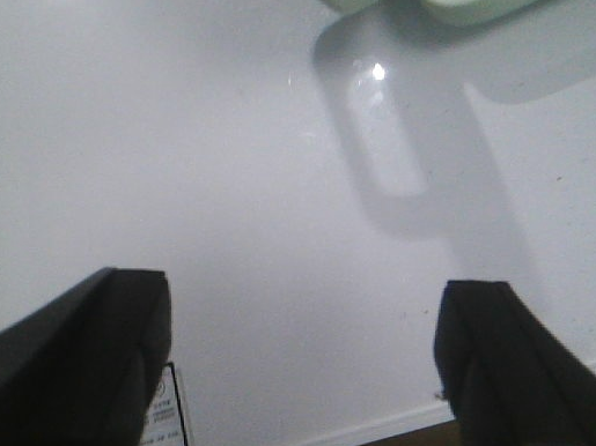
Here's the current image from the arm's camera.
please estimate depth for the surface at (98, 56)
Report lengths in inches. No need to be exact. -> The surface at (98, 56) is at a depth of 18 inches.
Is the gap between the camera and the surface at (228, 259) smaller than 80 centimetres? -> yes
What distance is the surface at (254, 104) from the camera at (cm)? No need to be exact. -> The surface at (254, 104) lies at roughly 39 centimetres from the camera.
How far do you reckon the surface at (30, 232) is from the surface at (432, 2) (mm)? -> Between the surface at (30, 232) and the surface at (432, 2), the distance is 351 millimetres.
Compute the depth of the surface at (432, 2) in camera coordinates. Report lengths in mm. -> The estimated depth of the surface at (432, 2) from the camera is 292 millimetres.
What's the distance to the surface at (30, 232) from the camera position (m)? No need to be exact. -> The surface at (30, 232) is at a depth of 0.46 metres.
